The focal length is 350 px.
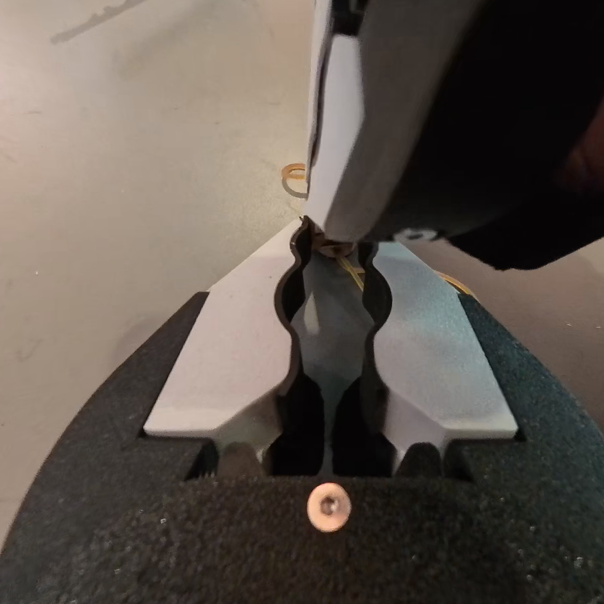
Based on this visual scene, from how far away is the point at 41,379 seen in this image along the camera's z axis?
0.148 metres

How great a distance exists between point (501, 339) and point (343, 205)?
5.2 cm

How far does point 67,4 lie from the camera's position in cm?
17.0

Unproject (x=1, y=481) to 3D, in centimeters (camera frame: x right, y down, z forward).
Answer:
(-10.3, 6.0, 14.3)

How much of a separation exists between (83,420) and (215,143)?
0.128 metres

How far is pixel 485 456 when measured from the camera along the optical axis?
0.199ft

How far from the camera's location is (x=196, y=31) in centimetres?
16.6

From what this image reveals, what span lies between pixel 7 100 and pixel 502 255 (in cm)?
21.5

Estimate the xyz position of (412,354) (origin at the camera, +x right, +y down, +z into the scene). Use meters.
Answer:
(0.025, 0.011, 0.078)

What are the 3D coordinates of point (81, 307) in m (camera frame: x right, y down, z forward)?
(-0.085, 0.000, 0.150)

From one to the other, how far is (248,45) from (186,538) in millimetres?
194

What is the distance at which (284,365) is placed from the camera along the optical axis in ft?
0.256

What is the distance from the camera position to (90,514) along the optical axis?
6.0 cm

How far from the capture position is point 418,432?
6.8 cm

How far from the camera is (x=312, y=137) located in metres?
0.101

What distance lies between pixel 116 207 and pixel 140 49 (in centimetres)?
8.2

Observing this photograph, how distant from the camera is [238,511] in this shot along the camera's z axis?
5.4 centimetres

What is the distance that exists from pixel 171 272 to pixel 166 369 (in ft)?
0.263
